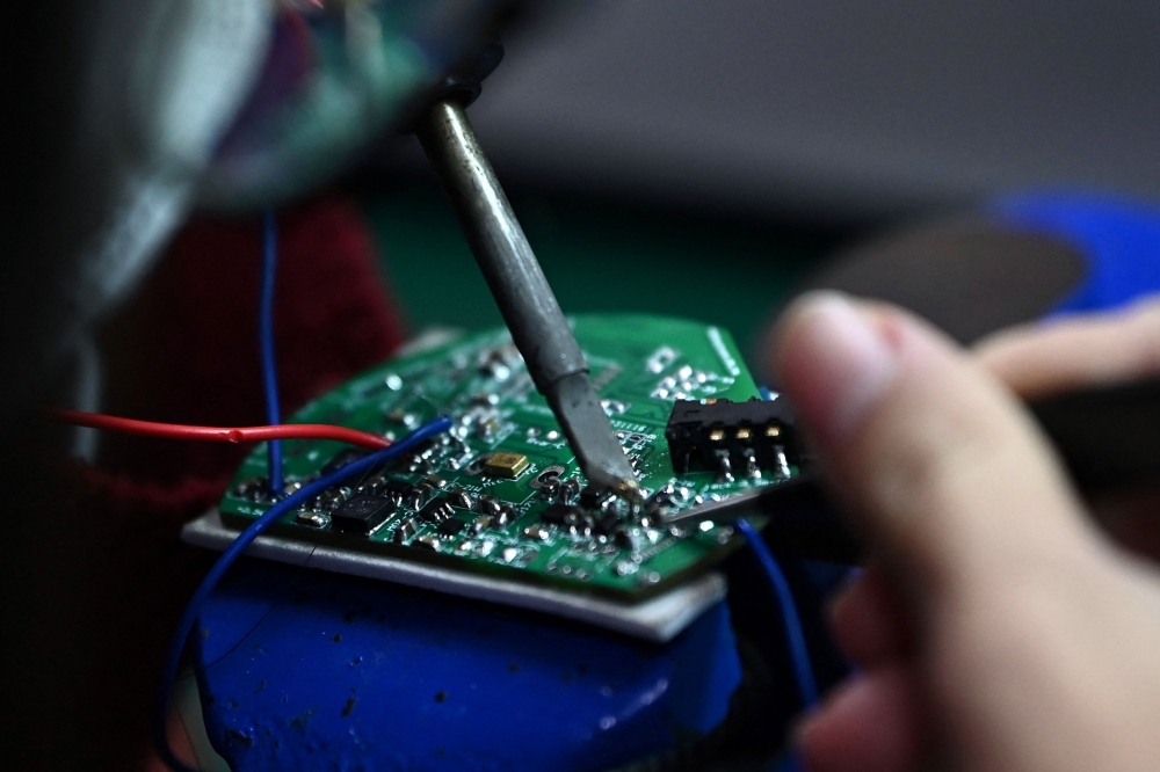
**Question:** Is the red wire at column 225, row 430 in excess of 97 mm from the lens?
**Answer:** Yes

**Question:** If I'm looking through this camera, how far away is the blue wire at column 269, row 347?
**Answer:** 162 mm

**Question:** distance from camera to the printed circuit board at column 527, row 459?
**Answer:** 145 mm

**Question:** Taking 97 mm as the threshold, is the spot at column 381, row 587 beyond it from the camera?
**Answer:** Yes

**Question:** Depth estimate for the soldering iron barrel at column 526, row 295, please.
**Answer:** 137 mm

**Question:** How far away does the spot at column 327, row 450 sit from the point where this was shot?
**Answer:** 155 mm

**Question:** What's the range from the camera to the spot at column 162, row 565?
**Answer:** 149 mm

